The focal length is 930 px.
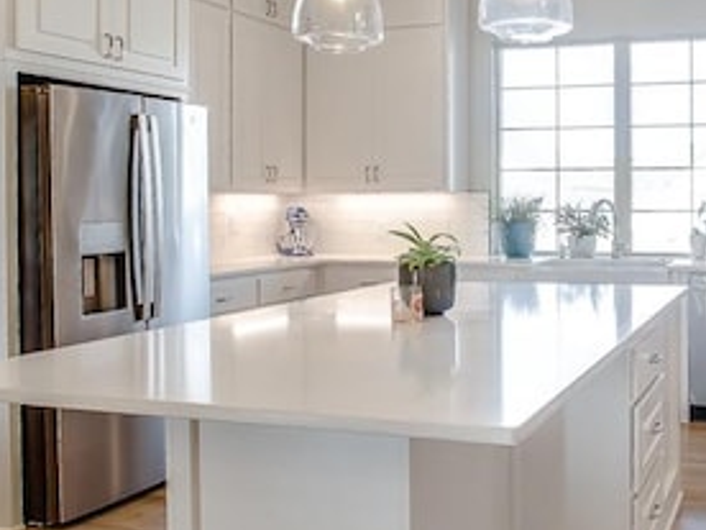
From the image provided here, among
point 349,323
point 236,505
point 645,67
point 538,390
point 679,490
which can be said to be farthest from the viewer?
point 645,67

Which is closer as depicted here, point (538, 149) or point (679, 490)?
point (679, 490)

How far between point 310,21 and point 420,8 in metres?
3.38

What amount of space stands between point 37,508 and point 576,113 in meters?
3.93

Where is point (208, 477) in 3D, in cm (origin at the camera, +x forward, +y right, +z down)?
(209, -30, 45)

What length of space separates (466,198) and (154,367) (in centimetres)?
442

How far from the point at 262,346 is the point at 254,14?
3.76 meters

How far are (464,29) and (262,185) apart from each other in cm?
169

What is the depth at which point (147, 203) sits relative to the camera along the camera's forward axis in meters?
3.99

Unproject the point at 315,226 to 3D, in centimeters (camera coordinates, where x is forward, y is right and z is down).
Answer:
(661, -23, -27)

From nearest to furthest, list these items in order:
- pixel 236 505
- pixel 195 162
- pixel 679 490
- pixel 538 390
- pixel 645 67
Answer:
pixel 538 390
pixel 236 505
pixel 679 490
pixel 195 162
pixel 645 67

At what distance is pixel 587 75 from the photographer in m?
5.94

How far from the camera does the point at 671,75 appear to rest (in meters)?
5.67

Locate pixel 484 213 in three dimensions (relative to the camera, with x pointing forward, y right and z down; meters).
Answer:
(6.17, 0.89, -0.34)

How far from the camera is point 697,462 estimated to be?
4.19m

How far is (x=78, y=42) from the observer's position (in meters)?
3.89

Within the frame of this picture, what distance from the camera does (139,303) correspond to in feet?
13.1

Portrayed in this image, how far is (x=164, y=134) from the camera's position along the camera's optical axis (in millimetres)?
4155

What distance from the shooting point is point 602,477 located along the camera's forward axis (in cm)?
255

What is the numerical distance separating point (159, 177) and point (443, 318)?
1.80m

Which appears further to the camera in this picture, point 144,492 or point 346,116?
point 346,116

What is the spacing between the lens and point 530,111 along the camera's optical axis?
611 cm

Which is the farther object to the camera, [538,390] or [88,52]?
[88,52]
